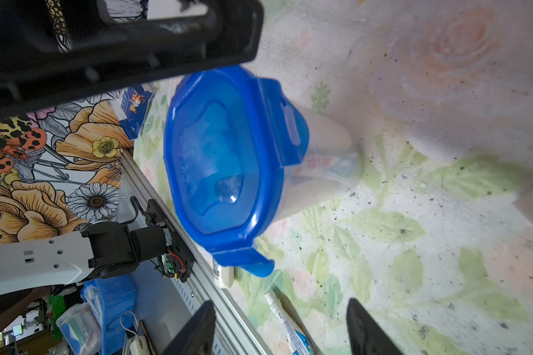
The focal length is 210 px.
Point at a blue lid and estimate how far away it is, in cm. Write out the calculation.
Pixel: (237, 133)
Endpoints: (204, 248), (253, 75)
Span in pixels = √((253 − 204)² + (248 − 75)²) = 180 px
Actual span ≈ 7.9 cm
Depth = focal length × actual span ÷ span in pixels = 210 × 7.9 ÷ 180 = 9.2 cm
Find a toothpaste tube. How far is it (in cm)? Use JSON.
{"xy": [300, 346], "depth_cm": 24.8}
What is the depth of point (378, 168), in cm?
18.8
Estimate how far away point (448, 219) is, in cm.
16.2
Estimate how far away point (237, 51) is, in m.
0.07
